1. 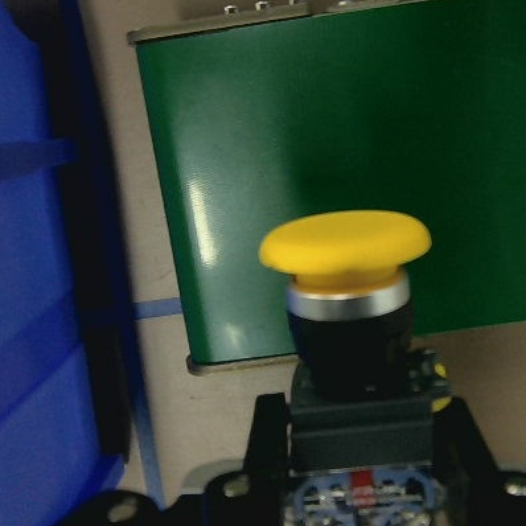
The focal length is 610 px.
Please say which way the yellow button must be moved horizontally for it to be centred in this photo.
Left
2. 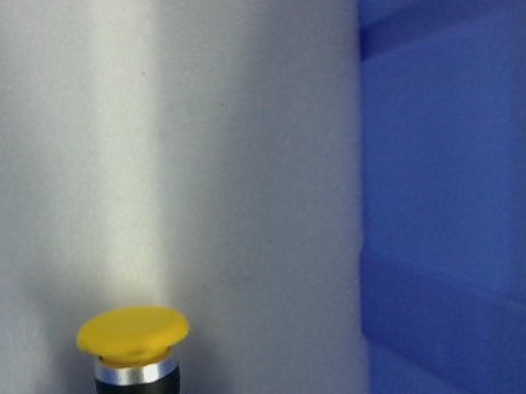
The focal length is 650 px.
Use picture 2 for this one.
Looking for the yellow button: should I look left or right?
Left
